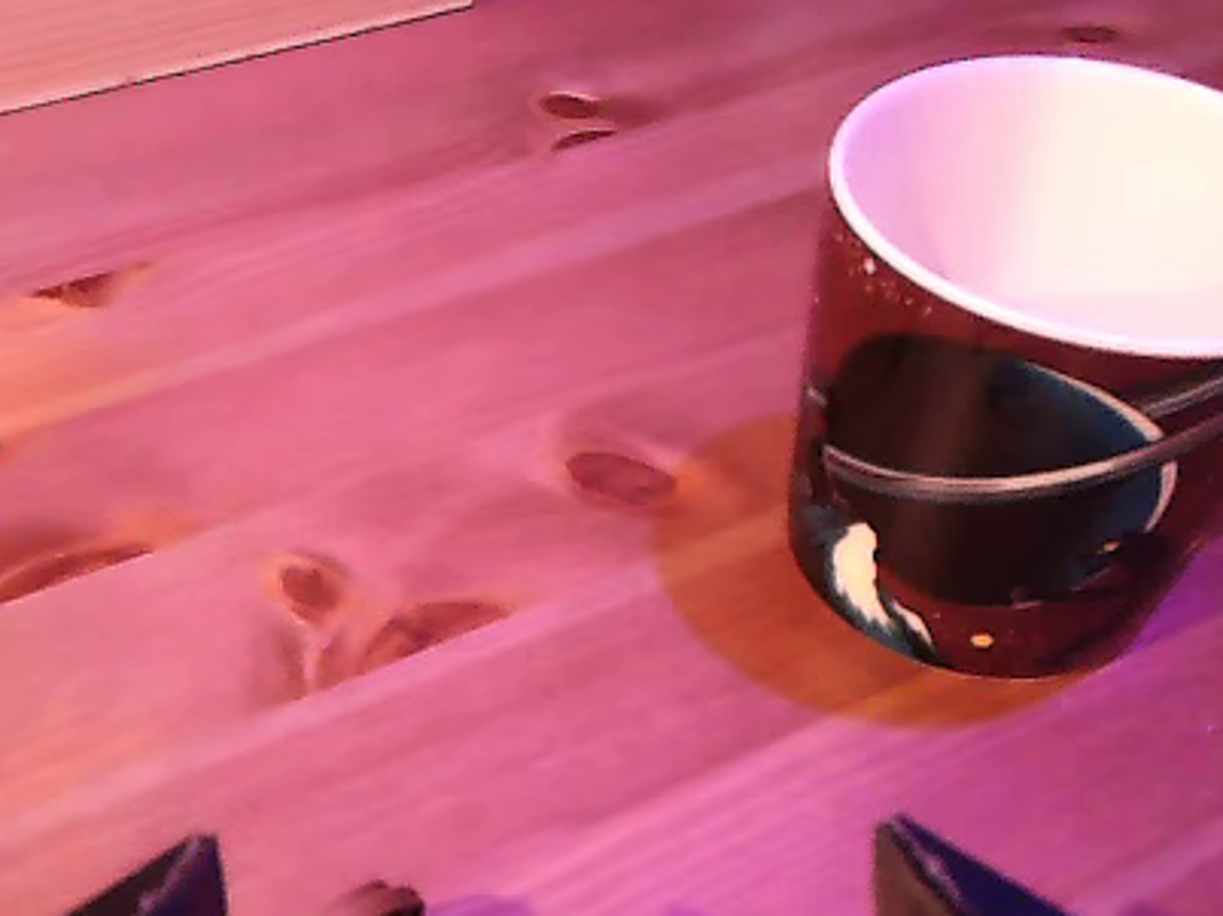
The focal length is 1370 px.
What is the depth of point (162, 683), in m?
0.244
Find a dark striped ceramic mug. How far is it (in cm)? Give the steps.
Pixel: (1090, 266)
Edge pixels: (831, 604), (1194, 86)
Span in the image = sqrt((1194 - 831)^2 + (604 - 86)^2) = 633 px
True span ≈ 10.6 cm
Distance = focal length * true span / span in the image = 1370 * 10.6 / 633 = 22.9 cm
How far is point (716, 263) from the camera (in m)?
0.333
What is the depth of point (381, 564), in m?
0.264
